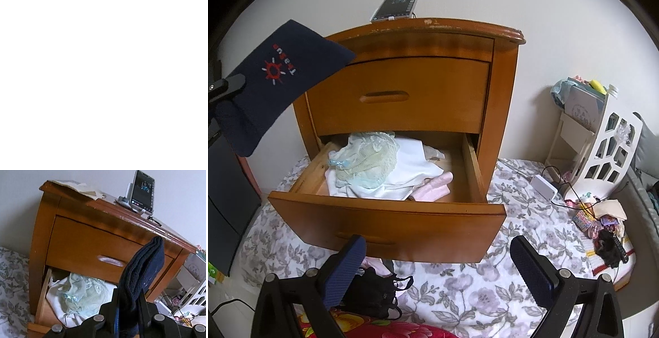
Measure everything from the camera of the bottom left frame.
Estimate the distance between the camera and the point at (29, 251). -> 72.8 cm
Let me know the depth of the folded navy underwear seen at (142, 273). -> 10.6 cm
The folded navy underwear seen at (142, 273) to the point at (91, 183), how far? -> 61.6 cm
Which one's further back, the point at (87, 237) or the point at (19, 212)? -> the point at (19, 212)
What distance separates the point at (197, 191) from the camera? -> 62.6 cm
Who is nearer to the camera, the point at (91, 183) or the point at (55, 303)? -> the point at (55, 303)
How much distance separates the camera from the point at (132, 248)? -> 36.4 cm
